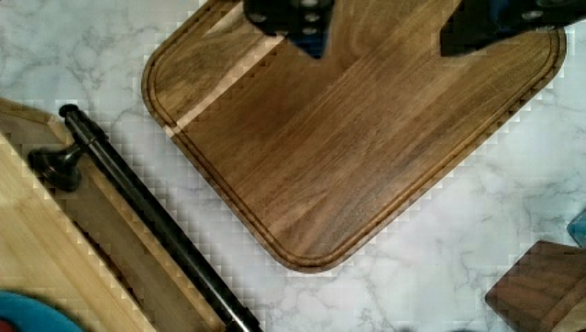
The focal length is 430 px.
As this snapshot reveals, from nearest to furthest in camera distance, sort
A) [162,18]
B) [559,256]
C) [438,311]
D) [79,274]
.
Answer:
[79,274], [559,256], [438,311], [162,18]

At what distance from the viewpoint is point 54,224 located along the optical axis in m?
0.348

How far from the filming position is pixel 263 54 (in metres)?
0.466

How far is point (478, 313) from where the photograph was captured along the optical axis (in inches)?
17.22

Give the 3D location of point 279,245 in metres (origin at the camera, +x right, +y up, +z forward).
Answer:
(-0.021, -0.088, 0.446)

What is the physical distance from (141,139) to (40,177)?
0.400ft

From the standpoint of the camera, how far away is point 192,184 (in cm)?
47.5

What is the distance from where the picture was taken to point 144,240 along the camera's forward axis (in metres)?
0.448

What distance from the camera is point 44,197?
1.145ft

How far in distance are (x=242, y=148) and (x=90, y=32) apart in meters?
0.231

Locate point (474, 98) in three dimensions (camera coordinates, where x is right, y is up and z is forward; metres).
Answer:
(0.182, 0.065, 0.445)

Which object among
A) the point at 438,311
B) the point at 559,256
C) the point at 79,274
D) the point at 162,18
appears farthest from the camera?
the point at 162,18

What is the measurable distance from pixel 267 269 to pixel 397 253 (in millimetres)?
139

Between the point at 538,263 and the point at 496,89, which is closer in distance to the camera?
the point at 538,263

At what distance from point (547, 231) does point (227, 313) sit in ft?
1.085

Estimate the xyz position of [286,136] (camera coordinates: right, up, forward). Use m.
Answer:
(-0.014, 0.027, 0.456)

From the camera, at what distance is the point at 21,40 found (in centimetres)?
50.6

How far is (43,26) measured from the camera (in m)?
0.505

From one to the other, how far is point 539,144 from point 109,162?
0.429 m

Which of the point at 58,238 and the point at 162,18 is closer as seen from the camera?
the point at 58,238

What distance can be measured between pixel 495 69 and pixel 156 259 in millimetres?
403

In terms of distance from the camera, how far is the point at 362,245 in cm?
43.6

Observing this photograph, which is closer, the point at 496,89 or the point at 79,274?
the point at 79,274
